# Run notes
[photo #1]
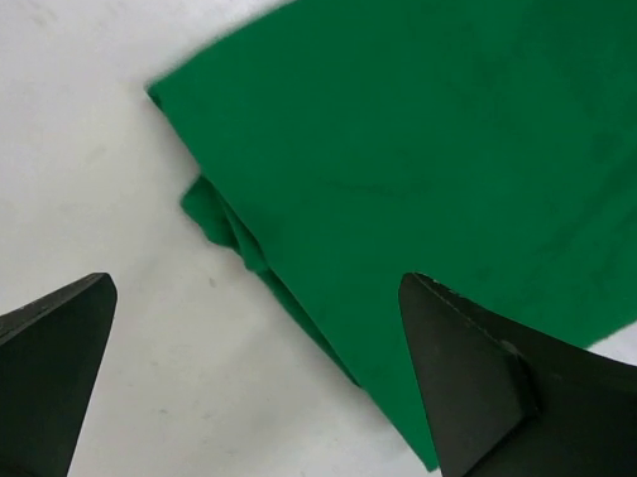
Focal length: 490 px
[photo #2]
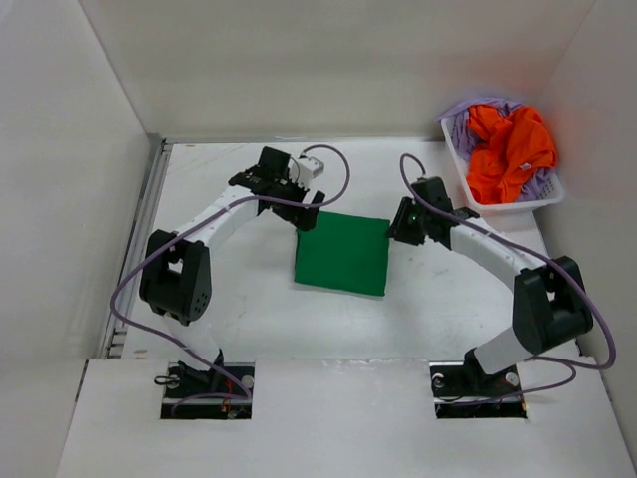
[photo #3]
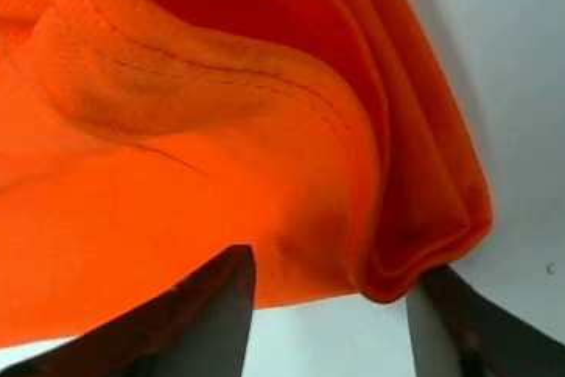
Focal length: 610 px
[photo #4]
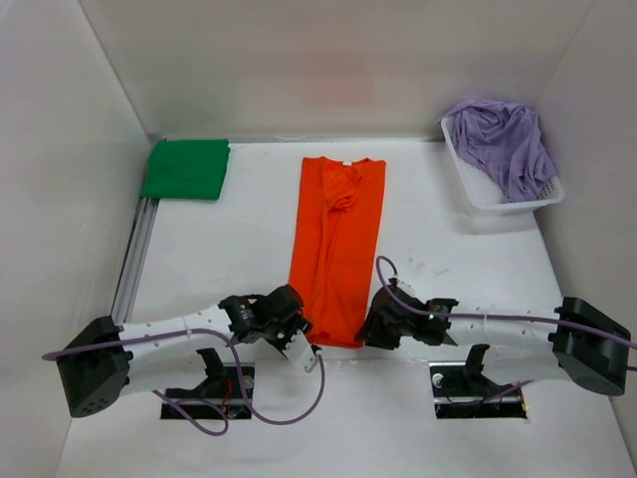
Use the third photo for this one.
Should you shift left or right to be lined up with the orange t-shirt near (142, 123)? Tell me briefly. Left!
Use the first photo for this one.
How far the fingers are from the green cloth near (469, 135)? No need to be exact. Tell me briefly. My estimate: 152 millimetres.
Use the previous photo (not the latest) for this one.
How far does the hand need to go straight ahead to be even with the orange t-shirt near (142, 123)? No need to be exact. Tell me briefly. That'd be 11 millimetres.
